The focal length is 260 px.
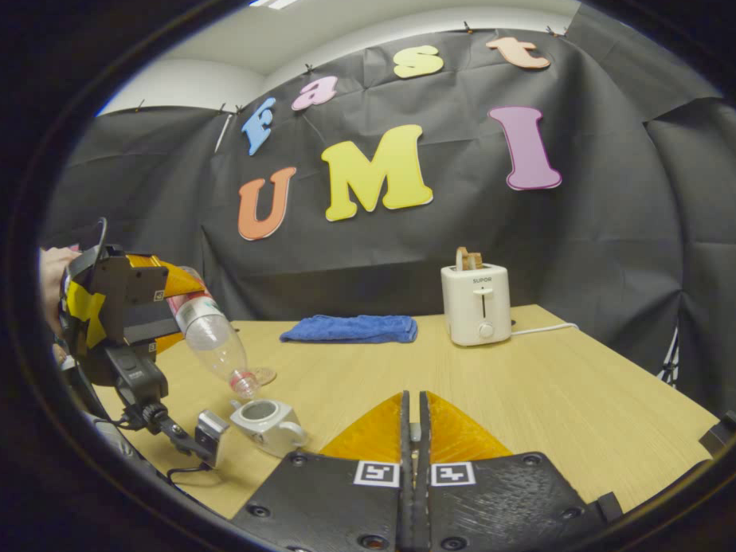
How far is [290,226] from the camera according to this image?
0.902 metres

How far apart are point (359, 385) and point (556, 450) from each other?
1.007 feet

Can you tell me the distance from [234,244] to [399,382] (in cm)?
96.9

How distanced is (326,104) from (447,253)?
2.906 feet

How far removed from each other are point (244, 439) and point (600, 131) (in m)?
1.108

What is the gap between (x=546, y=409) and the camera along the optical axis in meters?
0.199

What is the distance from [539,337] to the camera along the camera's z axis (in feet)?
1.361

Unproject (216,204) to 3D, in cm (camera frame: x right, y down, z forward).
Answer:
(-78.3, -40.1, 107.0)

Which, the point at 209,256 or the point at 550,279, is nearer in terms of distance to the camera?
the point at 550,279

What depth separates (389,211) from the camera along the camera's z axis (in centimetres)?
74.5

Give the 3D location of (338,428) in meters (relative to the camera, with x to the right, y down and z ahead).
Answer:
(-0.046, 0.207, 0.258)

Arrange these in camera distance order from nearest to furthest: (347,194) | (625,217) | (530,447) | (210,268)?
(530,447) < (625,217) < (347,194) < (210,268)

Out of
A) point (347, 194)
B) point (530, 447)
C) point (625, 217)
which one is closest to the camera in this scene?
point (530, 447)

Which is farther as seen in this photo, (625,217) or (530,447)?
(625,217)

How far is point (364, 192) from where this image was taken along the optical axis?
777 mm

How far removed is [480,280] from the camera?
1.419ft

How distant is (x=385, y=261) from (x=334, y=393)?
1.586ft

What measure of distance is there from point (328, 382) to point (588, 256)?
712 mm

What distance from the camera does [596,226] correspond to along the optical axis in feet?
1.512

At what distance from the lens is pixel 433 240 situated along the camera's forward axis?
0.684 m

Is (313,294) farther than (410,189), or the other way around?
(313,294)

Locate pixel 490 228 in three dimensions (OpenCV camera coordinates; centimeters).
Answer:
(32.2, -14.9, 61.1)

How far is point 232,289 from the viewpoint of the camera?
41.54 inches
